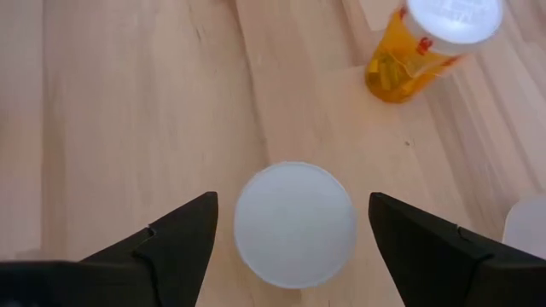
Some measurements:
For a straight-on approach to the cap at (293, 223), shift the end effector 0.2 cm to the left and 0.3 cm down.
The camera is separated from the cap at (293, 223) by 10.1 cm.
